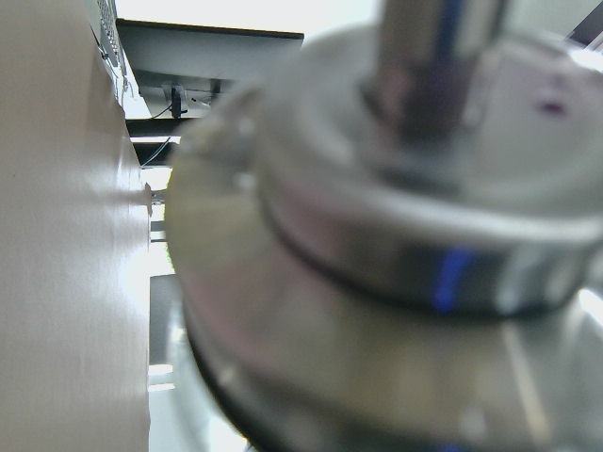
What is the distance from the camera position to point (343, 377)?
0.401 ft

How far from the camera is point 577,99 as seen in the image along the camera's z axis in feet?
0.609

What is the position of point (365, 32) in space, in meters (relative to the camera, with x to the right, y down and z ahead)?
(0.029, -0.089, 0.201)

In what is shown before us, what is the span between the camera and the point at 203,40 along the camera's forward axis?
744mm

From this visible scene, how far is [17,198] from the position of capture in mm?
392

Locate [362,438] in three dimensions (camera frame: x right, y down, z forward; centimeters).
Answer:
(1.6, 5.7, 11.6)

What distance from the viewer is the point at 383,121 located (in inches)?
6.72

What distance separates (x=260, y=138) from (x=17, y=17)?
1.255 feet

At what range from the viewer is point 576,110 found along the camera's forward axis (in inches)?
7.14

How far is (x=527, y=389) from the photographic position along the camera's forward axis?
12.0cm

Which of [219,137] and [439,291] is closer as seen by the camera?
[439,291]

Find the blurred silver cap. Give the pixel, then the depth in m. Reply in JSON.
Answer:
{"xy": [396, 245], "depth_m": 0.136}

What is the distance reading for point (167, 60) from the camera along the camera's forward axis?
0.792 metres

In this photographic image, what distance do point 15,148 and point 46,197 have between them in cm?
8.0

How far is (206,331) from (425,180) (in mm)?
97

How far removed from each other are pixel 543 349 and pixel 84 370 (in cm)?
57.8

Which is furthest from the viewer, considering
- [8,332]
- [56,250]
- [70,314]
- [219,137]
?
[70,314]

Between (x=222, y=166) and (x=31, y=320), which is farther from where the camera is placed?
(x=31, y=320)
